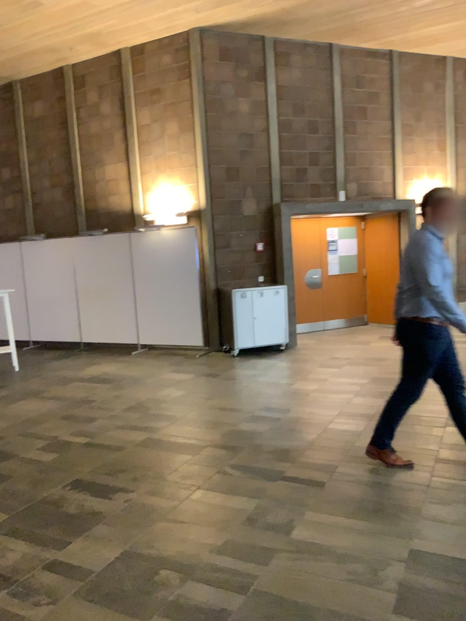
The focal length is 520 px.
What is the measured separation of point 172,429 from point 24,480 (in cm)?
127

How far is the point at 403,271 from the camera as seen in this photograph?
3.33m

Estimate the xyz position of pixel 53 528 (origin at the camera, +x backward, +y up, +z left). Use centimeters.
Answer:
(-297, -126, 103)

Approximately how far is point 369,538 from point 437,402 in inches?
79.2

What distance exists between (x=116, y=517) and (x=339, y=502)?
132cm

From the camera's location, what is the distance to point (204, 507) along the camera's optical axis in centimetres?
310

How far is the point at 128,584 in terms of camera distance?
2.43 metres

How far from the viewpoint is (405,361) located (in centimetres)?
339

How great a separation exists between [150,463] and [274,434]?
3.47ft

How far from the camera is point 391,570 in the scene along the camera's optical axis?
242 cm

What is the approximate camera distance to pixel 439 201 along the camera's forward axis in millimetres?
3223

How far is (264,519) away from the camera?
2928 millimetres

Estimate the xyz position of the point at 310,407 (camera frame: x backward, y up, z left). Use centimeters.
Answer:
(-489, -93, -72)

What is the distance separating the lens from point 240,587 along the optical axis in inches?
92.9

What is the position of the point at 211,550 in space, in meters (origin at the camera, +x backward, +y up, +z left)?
(-2.65, -1.24, 0.12)

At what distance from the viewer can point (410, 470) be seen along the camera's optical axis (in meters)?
3.43
